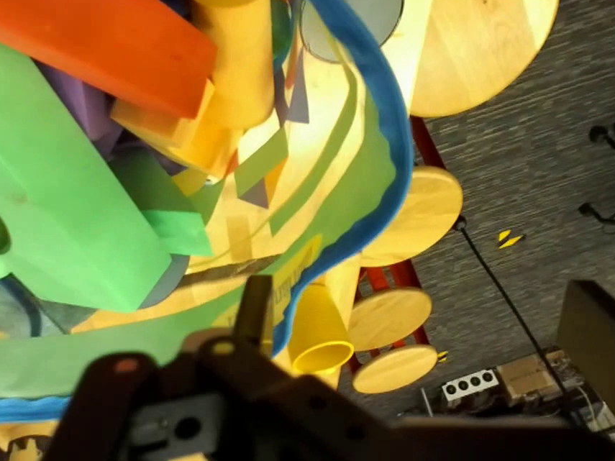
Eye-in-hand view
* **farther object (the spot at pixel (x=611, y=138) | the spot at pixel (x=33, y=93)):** The spot at pixel (x=611, y=138)
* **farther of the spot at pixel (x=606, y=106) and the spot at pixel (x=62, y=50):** The spot at pixel (x=606, y=106)
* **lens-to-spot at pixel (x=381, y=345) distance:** 1981 mm
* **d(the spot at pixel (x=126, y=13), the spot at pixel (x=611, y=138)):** 3124 mm
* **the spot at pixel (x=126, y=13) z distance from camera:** 209 mm
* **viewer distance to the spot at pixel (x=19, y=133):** 224 mm
